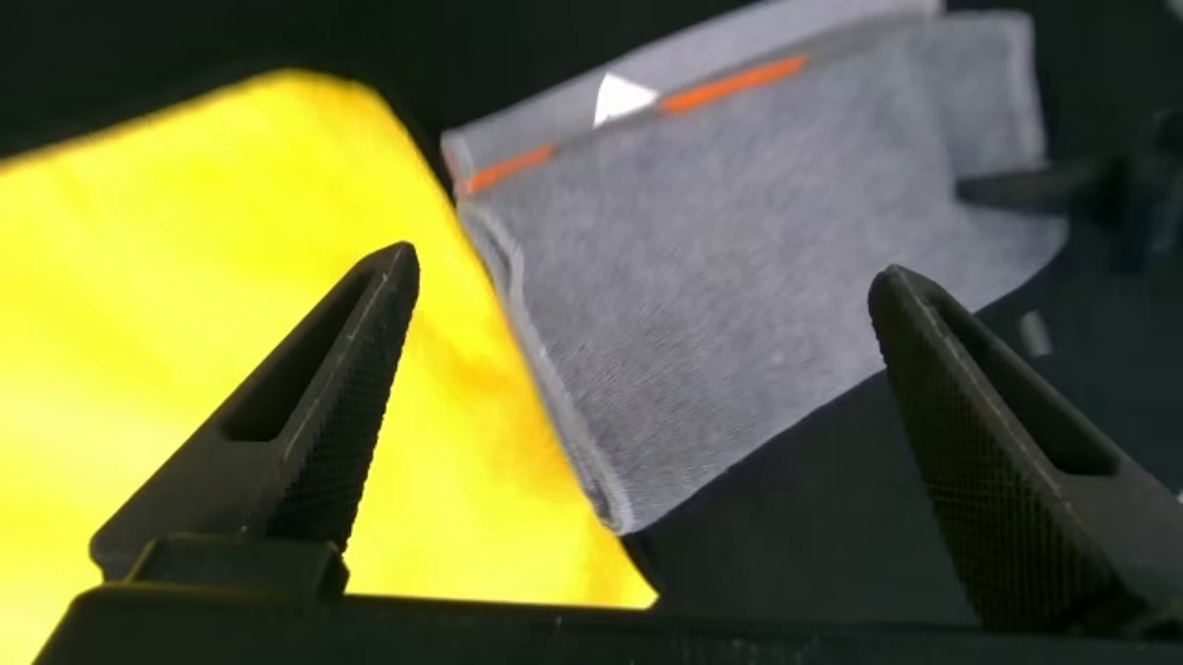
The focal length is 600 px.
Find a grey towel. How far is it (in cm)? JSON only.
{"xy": [688, 246], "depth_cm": 29.2}
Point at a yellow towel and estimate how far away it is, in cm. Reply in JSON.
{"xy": [191, 220], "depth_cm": 22.6}
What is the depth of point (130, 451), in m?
0.213
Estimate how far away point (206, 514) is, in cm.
6.7
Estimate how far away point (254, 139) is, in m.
0.234
